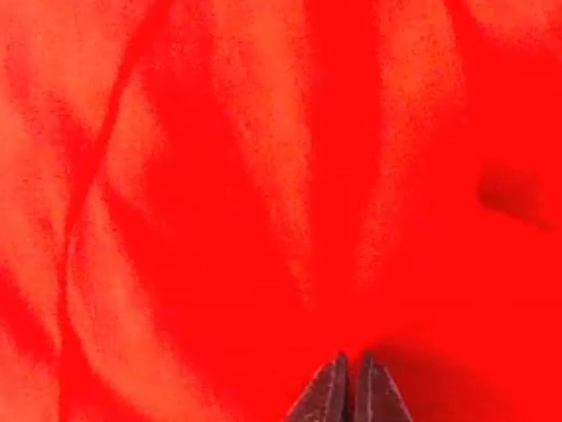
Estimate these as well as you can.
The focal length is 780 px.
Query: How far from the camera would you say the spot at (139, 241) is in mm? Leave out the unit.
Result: 163
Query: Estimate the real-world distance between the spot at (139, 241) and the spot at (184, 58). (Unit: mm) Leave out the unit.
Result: 39
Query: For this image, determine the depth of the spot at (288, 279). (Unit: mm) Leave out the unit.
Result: 152
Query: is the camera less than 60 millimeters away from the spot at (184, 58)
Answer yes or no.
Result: no
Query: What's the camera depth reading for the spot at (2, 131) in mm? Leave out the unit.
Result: 170
